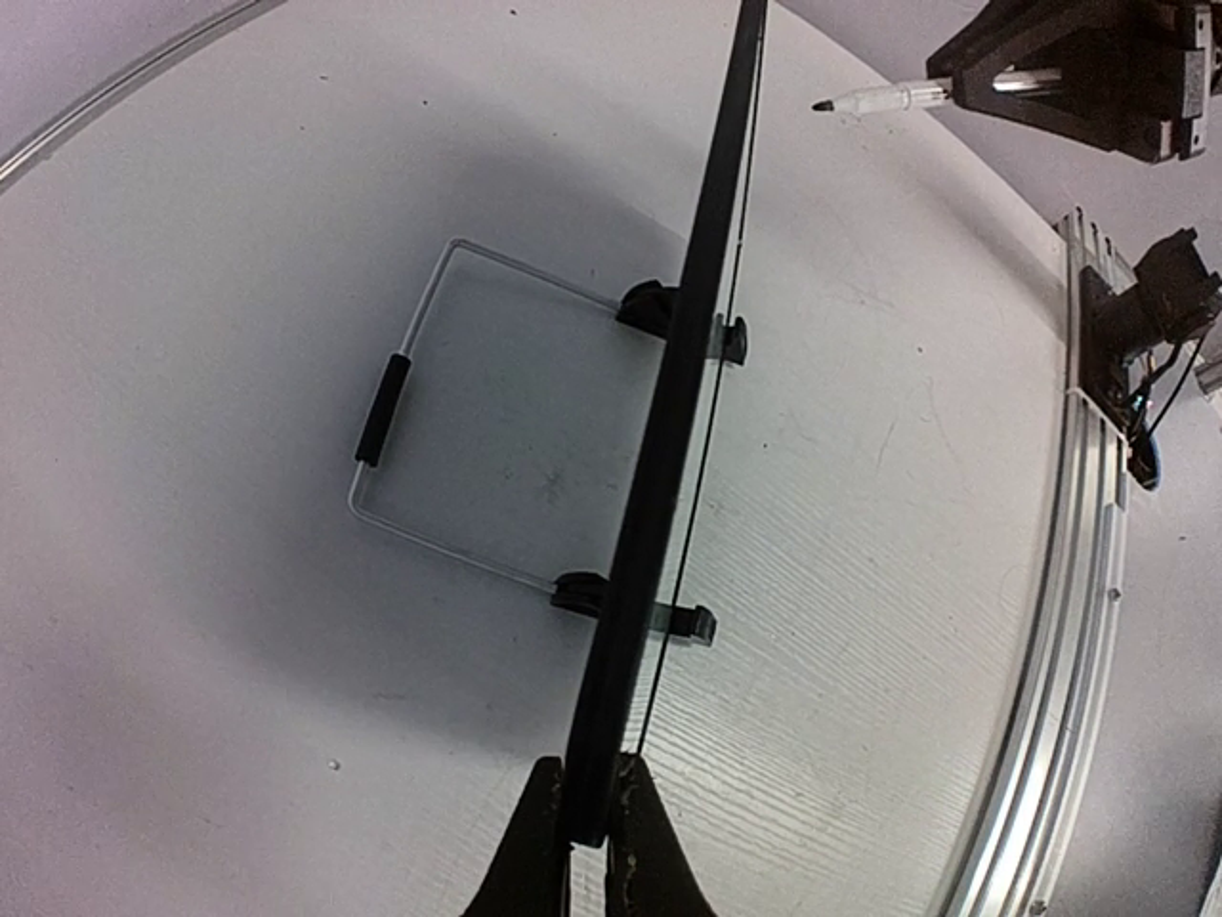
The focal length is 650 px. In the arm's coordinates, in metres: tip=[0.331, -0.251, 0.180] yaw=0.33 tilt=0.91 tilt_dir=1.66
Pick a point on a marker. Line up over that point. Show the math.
Marker: pixel (919, 94)
Spot straight below the gripper: (474, 741)
Offset right in the picture ≈ 0.106 m
Offset up in the picture ≈ 0.189 m
Picture right, in the arm's axes = (cos(yaw), sin(yaw)) = (cos(0.33), sin(0.33)) = (0.946, 0.324)
Picture up, in the arm's axes = (-sin(yaw), cos(yaw)) = (-0.324, 0.946)
Move = offset right * picture right + offset up * picture up = 0.106 * (0.946, 0.324) + 0.189 * (-0.324, 0.946) = (0.039, 0.213) m
Target = tip + move = (0.331, -0.251) + (0.039, 0.213) = (0.370, -0.038) m
Distance to move = sqrt(0.039^2 + 0.213^2) = 0.217 m
Already lined up (within 0.02 m)? 0.217 >= 0.02, so no
